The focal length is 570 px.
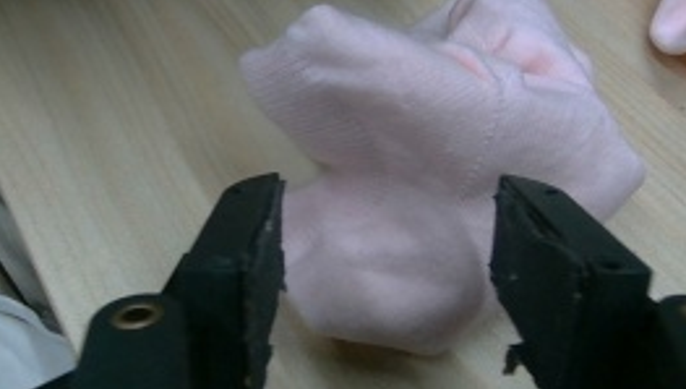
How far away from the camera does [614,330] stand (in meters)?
0.070

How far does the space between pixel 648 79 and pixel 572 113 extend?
8.0 cm

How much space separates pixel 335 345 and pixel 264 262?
0.170ft

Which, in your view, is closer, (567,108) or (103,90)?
(567,108)

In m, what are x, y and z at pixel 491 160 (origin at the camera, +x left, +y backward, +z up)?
(-0.028, -0.106, 0.006)

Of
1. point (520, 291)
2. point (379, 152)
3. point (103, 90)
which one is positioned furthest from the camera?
point (103, 90)

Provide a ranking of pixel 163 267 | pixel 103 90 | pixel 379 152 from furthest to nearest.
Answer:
pixel 103 90 > pixel 163 267 > pixel 379 152

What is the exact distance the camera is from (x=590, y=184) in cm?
10.2

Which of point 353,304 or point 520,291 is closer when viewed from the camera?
point 520,291

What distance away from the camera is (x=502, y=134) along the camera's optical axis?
0.105 m

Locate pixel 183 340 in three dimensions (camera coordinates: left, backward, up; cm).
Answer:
(1.8, -6.5, -1.7)

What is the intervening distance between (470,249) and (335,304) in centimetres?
3.0

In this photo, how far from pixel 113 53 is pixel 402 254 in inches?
4.22

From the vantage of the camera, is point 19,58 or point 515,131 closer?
point 515,131

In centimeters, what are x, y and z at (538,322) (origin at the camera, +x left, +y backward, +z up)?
(-2.7, -8.0, -1.8)

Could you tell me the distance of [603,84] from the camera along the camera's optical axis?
0.158 metres

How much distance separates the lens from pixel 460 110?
106mm

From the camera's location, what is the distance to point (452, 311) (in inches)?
4.61

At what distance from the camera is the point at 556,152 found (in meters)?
0.097

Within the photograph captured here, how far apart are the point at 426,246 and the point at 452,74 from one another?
0.115ft

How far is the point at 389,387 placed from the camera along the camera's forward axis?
0.401ft

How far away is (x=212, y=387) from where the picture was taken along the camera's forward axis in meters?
0.075

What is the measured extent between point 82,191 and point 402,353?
89 mm
